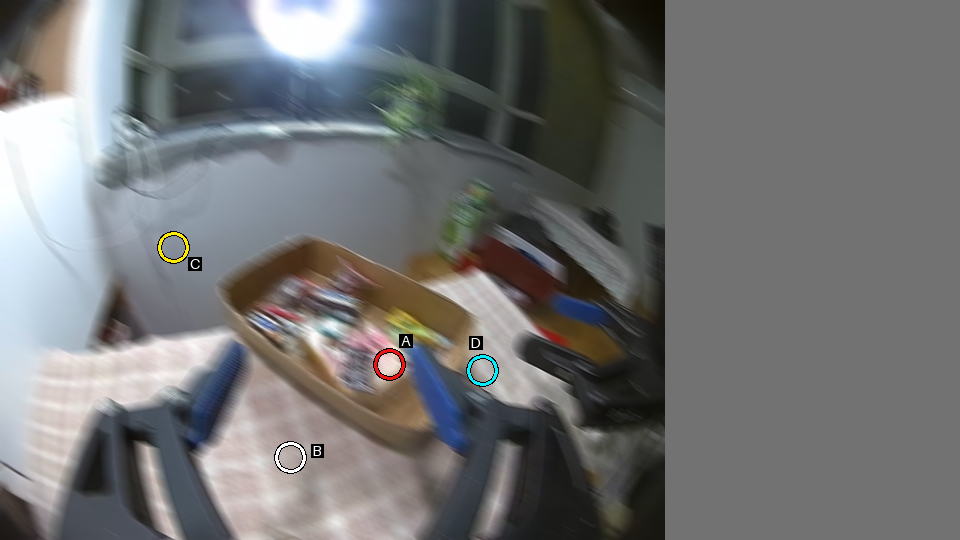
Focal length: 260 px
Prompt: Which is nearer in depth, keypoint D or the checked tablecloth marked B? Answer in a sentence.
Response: Pretty sure it's the checked tablecloth marked B.

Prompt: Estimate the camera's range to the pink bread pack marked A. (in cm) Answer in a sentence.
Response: It's 21.9 centimeters away.

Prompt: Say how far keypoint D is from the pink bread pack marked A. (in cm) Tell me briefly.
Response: Around 14.9 centimeters, point to point.

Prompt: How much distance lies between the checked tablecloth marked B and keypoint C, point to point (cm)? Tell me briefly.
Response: Estimated: 58.8 centimeters.

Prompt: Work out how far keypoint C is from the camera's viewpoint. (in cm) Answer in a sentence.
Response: The depth is 57.7 centimeters.

